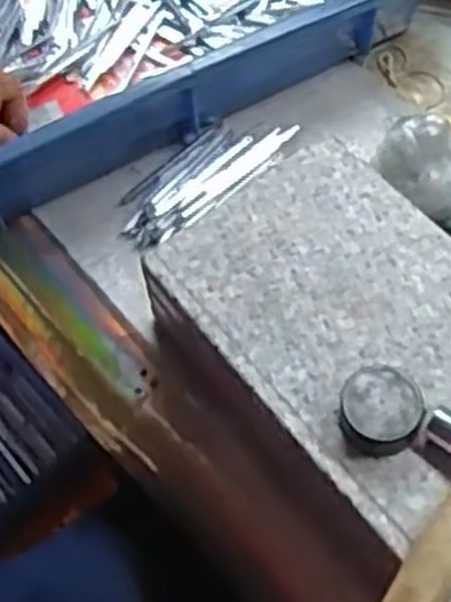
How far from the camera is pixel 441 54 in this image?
66.9 centimetres

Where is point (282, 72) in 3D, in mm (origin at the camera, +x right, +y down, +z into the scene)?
(41, -166, 639)

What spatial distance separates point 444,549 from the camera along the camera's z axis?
1.343ft

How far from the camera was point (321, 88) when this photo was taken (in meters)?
0.655

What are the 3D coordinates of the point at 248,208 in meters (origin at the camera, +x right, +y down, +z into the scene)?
(0.014, -0.054, 0.517)

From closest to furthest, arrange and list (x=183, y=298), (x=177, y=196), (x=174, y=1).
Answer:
1. (x=183, y=298)
2. (x=177, y=196)
3. (x=174, y=1)

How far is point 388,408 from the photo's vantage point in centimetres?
43.1

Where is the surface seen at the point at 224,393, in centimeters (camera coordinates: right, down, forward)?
(0.0, 5.2, 53.6)

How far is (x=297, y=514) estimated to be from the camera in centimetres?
52.7

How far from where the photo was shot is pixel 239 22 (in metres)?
0.669

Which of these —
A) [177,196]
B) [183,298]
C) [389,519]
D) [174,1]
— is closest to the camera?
[389,519]

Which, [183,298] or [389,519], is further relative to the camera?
[183,298]

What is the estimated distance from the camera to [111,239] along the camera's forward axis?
0.610 metres

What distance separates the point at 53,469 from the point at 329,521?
32.0 centimetres

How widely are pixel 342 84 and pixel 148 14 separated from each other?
17.1cm

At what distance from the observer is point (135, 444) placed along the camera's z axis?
58.4 centimetres

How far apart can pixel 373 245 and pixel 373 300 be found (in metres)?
0.035

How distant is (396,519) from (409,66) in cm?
36.7

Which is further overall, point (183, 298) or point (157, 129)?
point (157, 129)

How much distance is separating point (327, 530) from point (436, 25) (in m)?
0.397

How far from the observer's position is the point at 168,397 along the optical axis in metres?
0.560

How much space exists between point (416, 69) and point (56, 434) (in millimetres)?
422
